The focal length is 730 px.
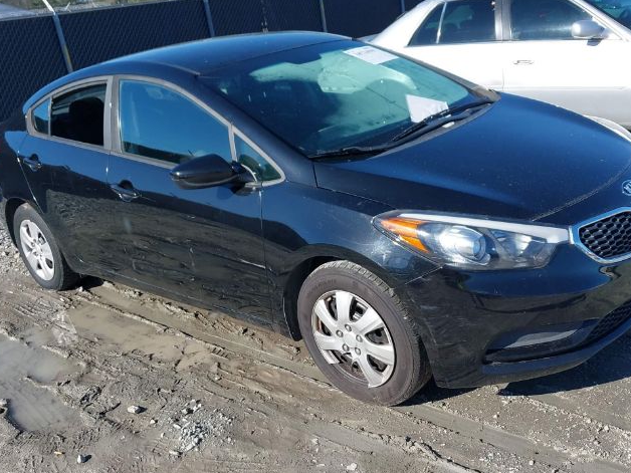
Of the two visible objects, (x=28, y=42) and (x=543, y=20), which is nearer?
(x=543, y=20)

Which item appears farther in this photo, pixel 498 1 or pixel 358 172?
pixel 498 1

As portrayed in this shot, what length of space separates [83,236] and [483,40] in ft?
15.2

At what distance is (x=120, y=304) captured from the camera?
5346mm

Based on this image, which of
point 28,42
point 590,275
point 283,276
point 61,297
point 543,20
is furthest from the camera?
point 28,42

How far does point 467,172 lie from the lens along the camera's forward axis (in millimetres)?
3413

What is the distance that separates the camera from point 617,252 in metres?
3.22

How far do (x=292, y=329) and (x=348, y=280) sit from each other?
0.63 m

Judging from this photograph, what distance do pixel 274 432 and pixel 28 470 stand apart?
119cm

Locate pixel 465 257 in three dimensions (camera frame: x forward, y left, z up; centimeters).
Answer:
(310, -64, -9)

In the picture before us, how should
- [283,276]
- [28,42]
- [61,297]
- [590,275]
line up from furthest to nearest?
1. [28,42]
2. [61,297]
3. [283,276]
4. [590,275]

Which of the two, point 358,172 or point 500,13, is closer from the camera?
point 358,172

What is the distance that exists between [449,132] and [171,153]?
5.09 feet

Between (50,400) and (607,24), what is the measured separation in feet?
18.8

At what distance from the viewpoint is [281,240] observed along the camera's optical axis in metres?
3.59

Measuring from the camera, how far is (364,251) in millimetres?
3246

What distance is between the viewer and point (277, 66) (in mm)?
4278

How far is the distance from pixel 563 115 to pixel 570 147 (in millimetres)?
567

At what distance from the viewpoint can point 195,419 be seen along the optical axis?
3.80 m

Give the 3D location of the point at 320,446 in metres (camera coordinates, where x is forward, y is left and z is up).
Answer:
(3.42, -0.02, -0.97)

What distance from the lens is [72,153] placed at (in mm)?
4814

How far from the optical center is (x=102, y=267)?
4.92m

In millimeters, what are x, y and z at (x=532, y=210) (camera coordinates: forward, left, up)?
(3144, -940, 113)
